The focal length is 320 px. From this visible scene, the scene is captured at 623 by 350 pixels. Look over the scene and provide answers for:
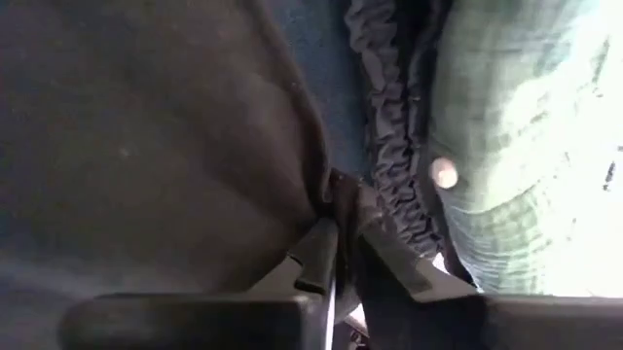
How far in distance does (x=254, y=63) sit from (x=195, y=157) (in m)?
0.036

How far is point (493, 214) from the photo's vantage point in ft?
0.416

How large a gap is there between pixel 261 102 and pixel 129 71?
0.126 feet

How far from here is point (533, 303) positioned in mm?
35

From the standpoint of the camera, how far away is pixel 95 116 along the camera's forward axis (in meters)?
0.087

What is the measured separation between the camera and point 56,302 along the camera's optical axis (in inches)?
3.91

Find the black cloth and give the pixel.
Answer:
[331, 190]

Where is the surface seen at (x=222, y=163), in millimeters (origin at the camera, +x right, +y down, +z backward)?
(-30, -4, -108)

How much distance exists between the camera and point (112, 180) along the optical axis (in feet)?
0.310

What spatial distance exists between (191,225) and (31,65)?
61 mm

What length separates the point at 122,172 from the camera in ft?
0.312

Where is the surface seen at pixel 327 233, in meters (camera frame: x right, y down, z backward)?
(0.005, 0.016, -0.090)

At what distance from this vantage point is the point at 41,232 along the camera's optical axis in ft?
0.295

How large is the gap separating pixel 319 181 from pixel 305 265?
0.049 m

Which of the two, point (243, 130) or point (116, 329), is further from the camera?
point (243, 130)

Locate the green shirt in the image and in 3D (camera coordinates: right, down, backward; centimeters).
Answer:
(506, 145), at (6.9, -1.1, -11.0)

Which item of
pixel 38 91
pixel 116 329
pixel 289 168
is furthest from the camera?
pixel 289 168

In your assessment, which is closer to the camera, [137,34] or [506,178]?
[137,34]

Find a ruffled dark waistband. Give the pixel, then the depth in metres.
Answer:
(389, 145), 0.135 metres

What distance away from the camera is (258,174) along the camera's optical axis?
0.112 m
